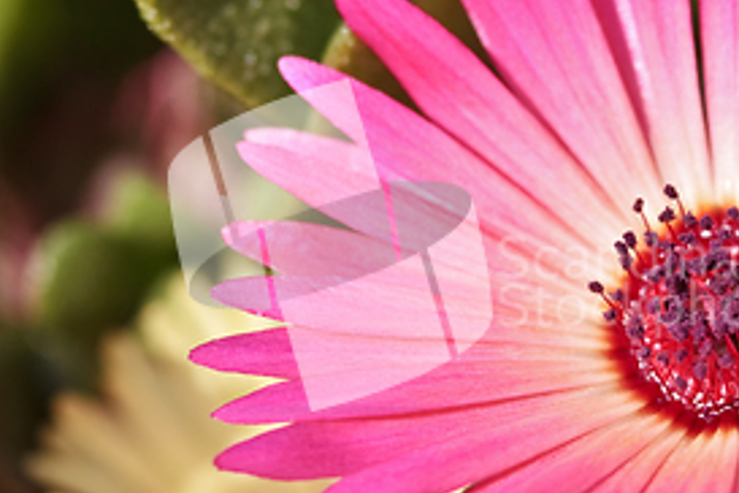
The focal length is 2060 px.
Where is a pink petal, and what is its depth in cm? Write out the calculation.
Location: (393, 437)
Opposite edges: (217, 464), (602, 399)
Size in pixels = sqrt((602 - 217)^2 + (464 - 399)^2) = 390 px
Real size: about 1.5 cm
Distance from the camera = focal length * real size / size in pixels = 2060 * 1.5 / 390 = 7.9 cm
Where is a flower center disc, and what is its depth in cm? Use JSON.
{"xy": [726, 310], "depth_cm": 9.5}
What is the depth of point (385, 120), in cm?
8.7
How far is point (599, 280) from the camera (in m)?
0.098
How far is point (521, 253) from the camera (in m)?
0.093
